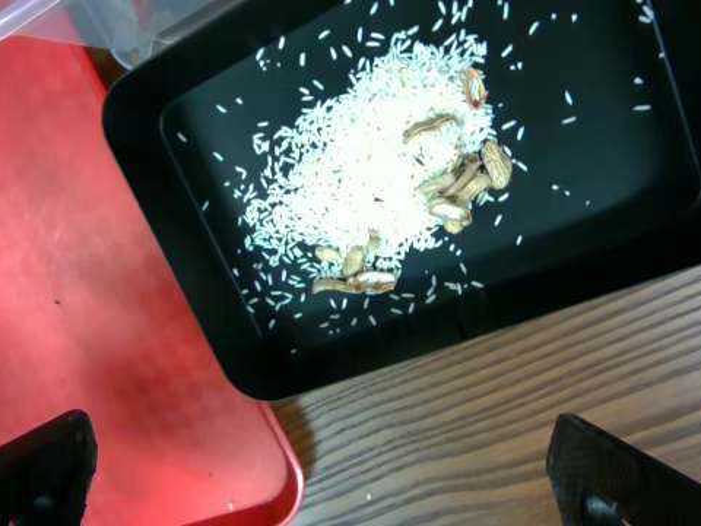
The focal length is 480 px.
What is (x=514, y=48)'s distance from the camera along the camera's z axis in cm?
23.3

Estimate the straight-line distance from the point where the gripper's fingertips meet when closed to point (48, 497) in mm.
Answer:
49

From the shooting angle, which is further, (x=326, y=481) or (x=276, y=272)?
(x=326, y=481)

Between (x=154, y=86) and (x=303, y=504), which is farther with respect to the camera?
(x=303, y=504)

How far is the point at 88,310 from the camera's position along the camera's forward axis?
306 mm

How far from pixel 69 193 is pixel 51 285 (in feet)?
0.22

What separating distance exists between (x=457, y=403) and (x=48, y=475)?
0.806 ft

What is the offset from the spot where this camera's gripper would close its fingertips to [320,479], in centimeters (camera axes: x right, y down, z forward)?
(-1.4, 11.0, 22.1)

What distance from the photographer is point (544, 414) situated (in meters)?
0.28

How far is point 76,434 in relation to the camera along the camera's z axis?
0.09 metres

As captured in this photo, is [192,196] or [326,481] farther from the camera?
[326,481]

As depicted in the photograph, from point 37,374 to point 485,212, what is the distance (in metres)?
0.32

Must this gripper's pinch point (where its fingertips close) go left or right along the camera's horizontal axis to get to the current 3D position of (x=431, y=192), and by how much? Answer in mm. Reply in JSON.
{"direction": "right", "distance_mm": 47}

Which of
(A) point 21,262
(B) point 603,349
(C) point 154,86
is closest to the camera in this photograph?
(C) point 154,86

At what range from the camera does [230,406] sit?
1.013 ft

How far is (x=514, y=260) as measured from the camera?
25.9 centimetres

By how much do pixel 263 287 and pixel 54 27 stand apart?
6.45 inches

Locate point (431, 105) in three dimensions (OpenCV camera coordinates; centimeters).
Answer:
(4.0, -7.8, 23.7)

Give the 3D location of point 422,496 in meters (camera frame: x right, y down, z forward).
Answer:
(0.046, 0.150, 0.307)

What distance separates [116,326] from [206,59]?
18.2cm

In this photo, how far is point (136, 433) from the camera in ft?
1.07

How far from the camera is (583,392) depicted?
274mm

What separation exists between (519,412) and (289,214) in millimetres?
177

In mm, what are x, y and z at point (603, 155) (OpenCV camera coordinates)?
(124, -53, 240)

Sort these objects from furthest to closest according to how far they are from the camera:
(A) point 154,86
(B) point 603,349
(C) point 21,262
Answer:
1. (C) point 21,262
2. (B) point 603,349
3. (A) point 154,86

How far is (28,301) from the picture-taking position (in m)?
0.31

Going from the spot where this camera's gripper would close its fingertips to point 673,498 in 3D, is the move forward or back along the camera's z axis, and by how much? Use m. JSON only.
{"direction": "back", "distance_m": 0.029}
